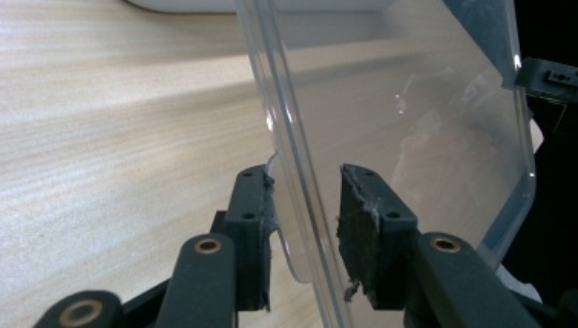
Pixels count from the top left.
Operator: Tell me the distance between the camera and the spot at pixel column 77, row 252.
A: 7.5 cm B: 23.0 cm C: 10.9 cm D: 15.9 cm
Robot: C
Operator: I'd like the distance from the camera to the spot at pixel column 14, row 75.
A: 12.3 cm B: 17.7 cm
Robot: A
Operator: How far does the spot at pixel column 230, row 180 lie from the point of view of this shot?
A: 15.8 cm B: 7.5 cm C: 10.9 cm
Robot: A
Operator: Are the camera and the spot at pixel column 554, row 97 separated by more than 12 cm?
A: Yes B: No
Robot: A
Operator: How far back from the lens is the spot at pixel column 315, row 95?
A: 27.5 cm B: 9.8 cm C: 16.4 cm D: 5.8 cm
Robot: C
